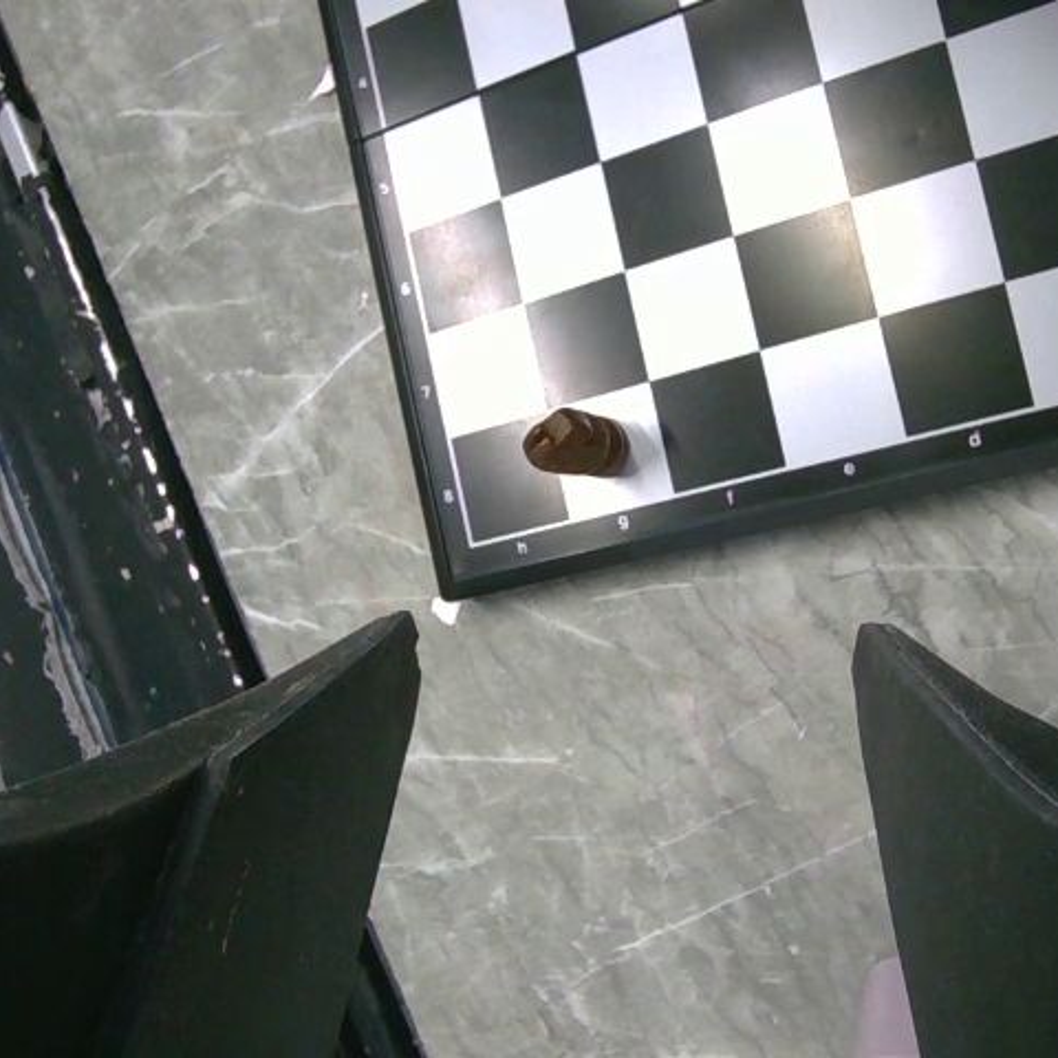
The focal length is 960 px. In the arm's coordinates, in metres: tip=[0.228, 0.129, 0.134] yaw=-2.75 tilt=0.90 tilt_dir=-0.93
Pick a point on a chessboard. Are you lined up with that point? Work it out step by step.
Chessboard: pixel (907, 243)
Going straight down, the gripper lands at: (782, 585)
Offset right in the image ≈ 0.035 m
Offset up in the image ≈ 0.088 m
Image right, in the arm's axes = (cos(yaw), sin(yaw)) = (cos(-2.75), sin(-2.75)) = (-0.924, -0.382)
Image up, in the arm's axes = (-sin(yaw), cos(yaw)) = (0.382, -0.924)
Move = offset right × image right + offset up × image up = 0.035 × (-0.924, -0.382) + 0.088 × (0.382, -0.924) = (0.001, -0.095) m
Target = tip + move = (0.228, 0.129) + (0.001, -0.095) = (0.229, 0.034) m
Length of the move = √(0.001² + (-0.095)²) = 0.095 m
Lined up (within 0.02 m)? 0.095 ≥ 0.02, so no
